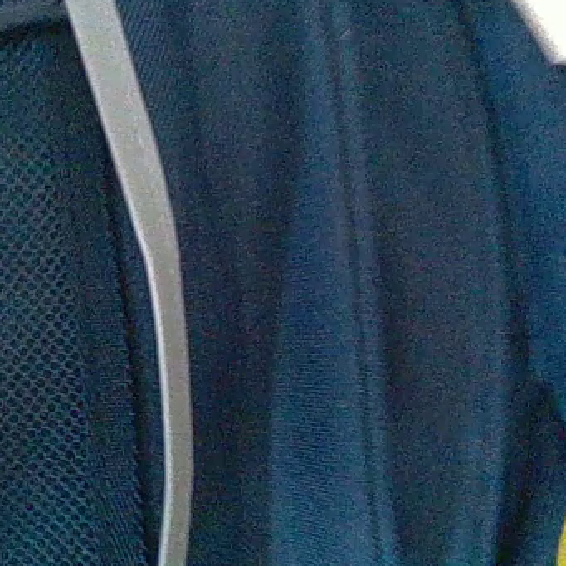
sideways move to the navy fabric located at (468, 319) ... Right: 0.045 m.
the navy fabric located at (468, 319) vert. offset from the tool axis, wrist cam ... Up: 0.007 m.
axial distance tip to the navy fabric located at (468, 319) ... 0.053 m.
